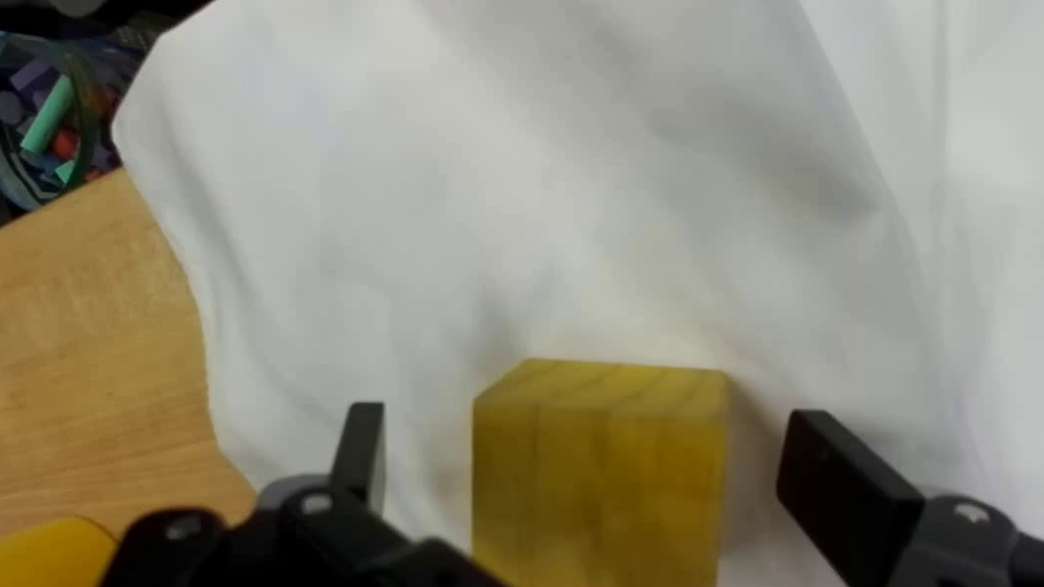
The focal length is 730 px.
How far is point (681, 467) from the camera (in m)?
0.139
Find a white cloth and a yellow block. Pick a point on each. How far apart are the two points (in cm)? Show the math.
White cloth: at (742, 186), depth ≈ 16.8 cm
Yellow block: at (597, 434), depth ≈ 14.4 cm
Difference in the image plane ≈ 6.7 cm
Depth difference = 16.8 - 14.4 = 2.4 cm
Straight-line distance = sqrt(difference in the image plane^2 + depth difference^2) = sqrt(6.7^2 + 2.4^2) = 7.1 cm
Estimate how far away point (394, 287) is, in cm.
20.7
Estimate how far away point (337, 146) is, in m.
0.203
